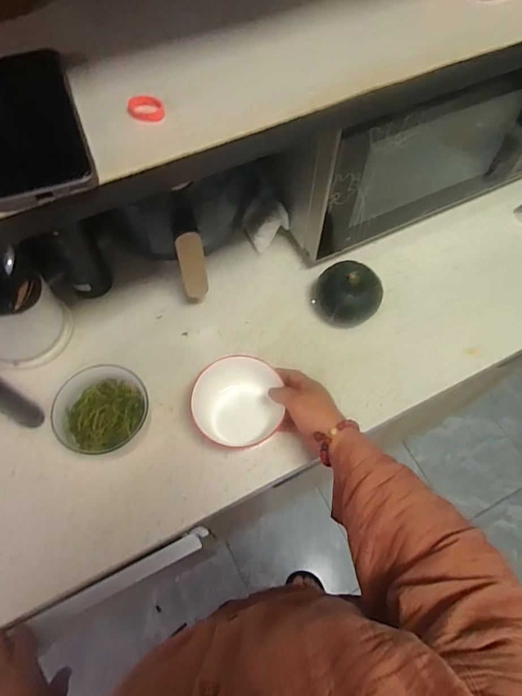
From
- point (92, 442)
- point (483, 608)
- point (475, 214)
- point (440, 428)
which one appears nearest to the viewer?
point (483, 608)

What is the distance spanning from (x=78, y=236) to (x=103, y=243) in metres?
0.101

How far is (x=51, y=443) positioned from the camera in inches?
22.32

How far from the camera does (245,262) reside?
28.00 inches

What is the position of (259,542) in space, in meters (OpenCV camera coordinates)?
(-0.005, 0.532, 1.223)

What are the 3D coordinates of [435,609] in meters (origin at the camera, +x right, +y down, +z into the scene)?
(0.120, 0.179, 0.307)

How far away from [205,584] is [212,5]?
3.920 feet

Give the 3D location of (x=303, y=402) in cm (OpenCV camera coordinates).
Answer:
(4.8, 6.1, 50.6)

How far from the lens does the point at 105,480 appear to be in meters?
0.549

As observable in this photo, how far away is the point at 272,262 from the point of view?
710 millimetres

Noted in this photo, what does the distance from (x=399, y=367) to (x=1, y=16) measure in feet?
1.958

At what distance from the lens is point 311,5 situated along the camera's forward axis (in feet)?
1.451

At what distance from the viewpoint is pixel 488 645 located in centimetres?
25.7

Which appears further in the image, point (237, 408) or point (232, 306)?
point (232, 306)

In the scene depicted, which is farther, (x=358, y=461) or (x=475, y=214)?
(x=475, y=214)

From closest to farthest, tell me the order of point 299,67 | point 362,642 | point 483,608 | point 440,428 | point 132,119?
point 362,642 → point 483,608 → point 132,119 → point 299,67 → point 440,428

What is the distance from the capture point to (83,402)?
55.6cm

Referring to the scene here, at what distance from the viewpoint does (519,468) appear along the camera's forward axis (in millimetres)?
1363

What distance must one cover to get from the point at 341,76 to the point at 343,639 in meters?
0.437

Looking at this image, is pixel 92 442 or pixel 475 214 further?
pixel 475 214

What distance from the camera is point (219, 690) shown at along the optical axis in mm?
310

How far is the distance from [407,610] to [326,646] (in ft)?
0.232

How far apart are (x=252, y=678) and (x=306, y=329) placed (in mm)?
444
